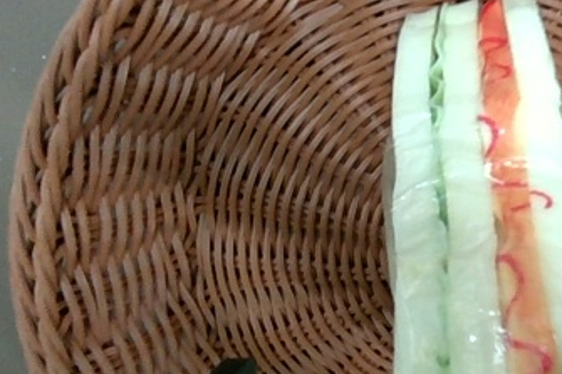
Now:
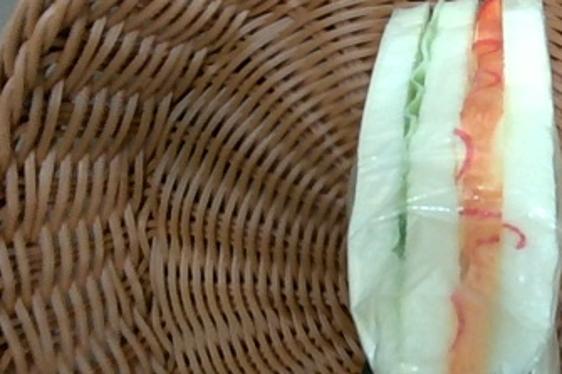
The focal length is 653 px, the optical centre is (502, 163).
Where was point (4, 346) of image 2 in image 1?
[64, 310]
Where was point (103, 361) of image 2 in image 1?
[152, 330]
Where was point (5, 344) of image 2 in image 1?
[66, 308]
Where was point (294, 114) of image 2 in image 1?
[341, 96]
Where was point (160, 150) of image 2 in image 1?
[210, 128]
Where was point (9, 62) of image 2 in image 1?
[82, 37]
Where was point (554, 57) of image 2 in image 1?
out of view
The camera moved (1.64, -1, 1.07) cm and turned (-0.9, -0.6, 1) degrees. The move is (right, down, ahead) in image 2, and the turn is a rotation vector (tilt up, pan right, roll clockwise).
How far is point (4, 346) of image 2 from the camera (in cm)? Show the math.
Match in image 1: (64, 310)
Lens distortion: small
Corrected for the turn = (64, 310) rotated by (0.9, 0.6, -1) degrees = (78, 306)
Parallax in x = 78 − 4 = 74 px
Pixels from centre = 78 − 502 = -424 px
Depth = (focal length × move right − pixels from centre × move ahead) ÷ parallax = (653 × 1.64 − (-424) × 1.07) ÷ 74 = (1070.92 − (-453.68)) ÷ 74 = 1524.6 ÷ 74 = 20.6 cm
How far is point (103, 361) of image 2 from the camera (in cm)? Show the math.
Match in image 1: (152, 330)
Lens distortion: small
Corrected for the turn = (152, 330) rotated by (0.9, 0.6, -1) degrees = (165, 324)
Parallax in x = 165 − 103 = 62 px
Pixels from centre = 165 − 502 = -337 px
Depth = (focal length × move right − pixels from centre × move ahead) ÷ parallax = (653 × 1.64 − (-337) × 1.07) ÷ 62 = (1070.92 − (-360.59)) ÷ 62 = 1431.51 ÷ 62 = 23.1 cm
